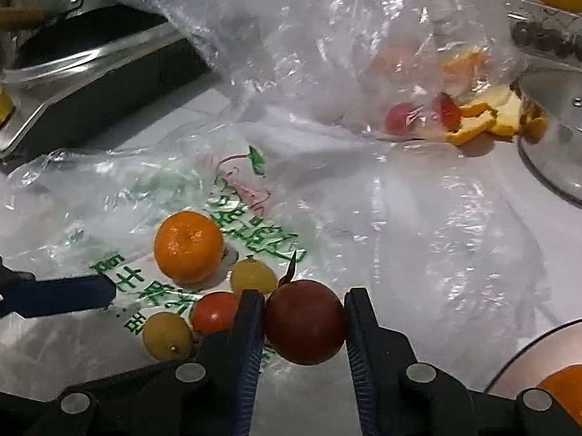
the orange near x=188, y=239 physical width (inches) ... 1.5
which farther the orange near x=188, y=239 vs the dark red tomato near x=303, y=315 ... orange
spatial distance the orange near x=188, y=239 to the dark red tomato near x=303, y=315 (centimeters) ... 11.2
